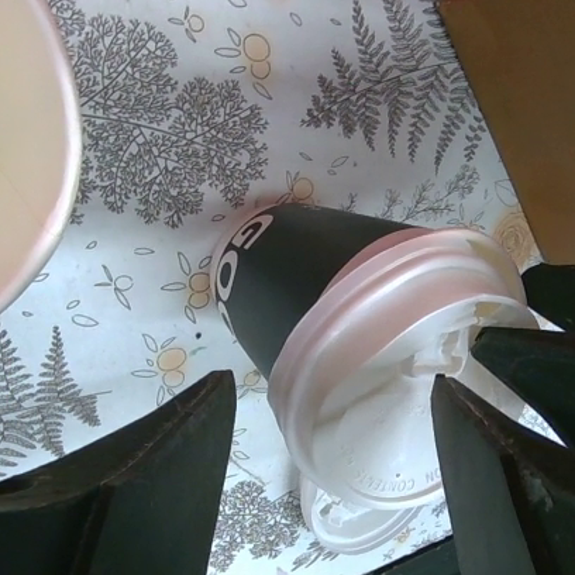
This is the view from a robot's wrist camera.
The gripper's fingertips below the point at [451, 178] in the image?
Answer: Yes.
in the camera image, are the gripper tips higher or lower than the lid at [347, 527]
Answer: The gripper tips are higher in the camera image.
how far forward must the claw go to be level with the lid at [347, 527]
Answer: The forward offset of the lid at [347, 527] from the gripper's fingertips along the gripper's pointing direction is 1.3in.
